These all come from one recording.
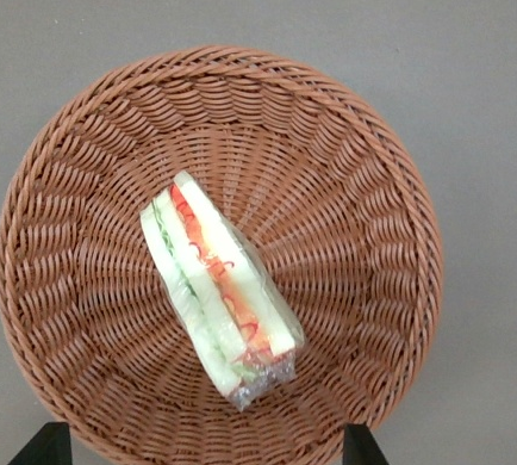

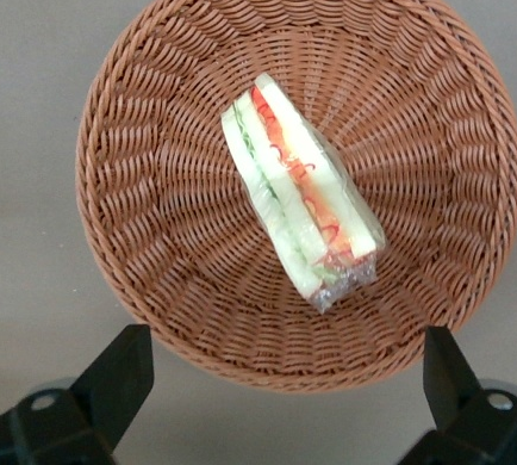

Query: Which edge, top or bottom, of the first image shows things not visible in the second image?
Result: top
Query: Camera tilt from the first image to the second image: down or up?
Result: down
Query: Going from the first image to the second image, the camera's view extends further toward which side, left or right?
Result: left
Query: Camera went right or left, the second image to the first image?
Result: right
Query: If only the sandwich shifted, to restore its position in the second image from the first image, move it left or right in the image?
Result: right
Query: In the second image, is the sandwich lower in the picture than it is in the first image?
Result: no
